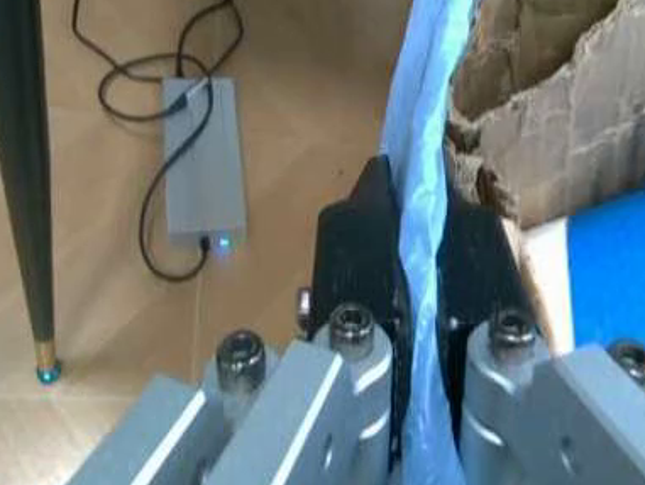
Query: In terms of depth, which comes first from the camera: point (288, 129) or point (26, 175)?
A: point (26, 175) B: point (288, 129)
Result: A
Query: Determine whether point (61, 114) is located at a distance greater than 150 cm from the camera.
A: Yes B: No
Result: B
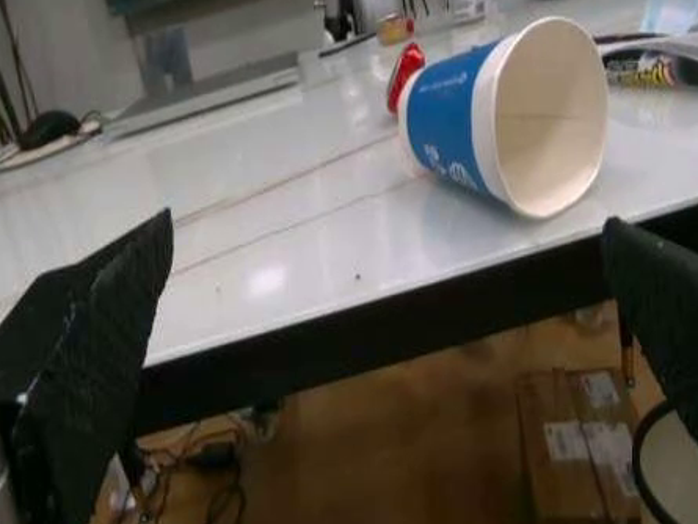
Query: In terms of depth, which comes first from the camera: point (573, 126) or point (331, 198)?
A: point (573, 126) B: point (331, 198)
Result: A
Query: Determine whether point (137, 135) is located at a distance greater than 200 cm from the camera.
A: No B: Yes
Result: A
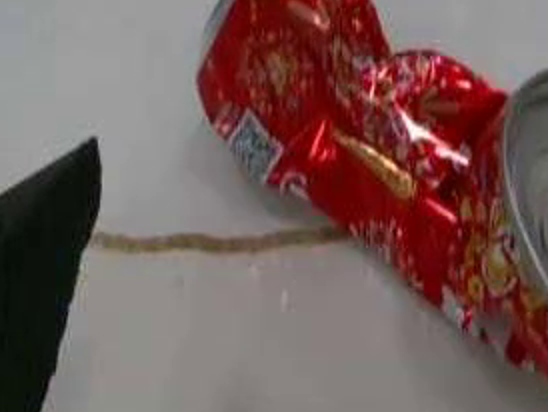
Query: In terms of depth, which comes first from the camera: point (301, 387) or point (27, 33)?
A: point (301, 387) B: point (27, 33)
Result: A
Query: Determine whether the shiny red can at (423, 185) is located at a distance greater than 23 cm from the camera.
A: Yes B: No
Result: B
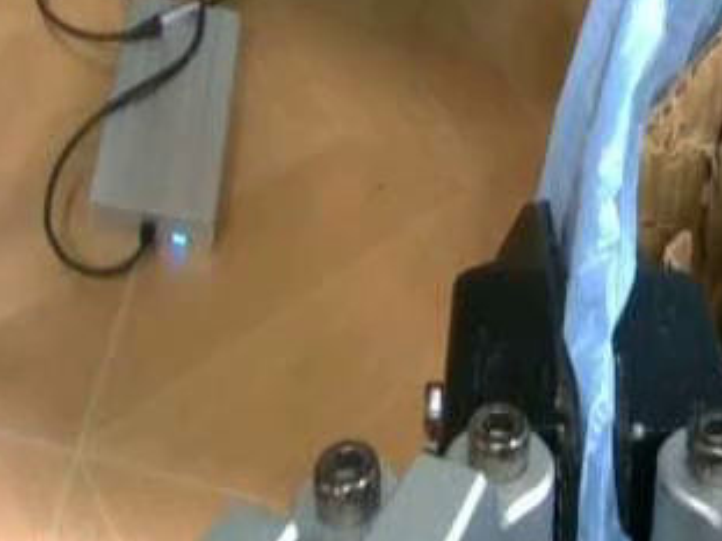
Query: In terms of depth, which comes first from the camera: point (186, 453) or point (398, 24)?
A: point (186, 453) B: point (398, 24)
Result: A
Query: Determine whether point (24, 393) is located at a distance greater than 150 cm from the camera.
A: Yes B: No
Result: B
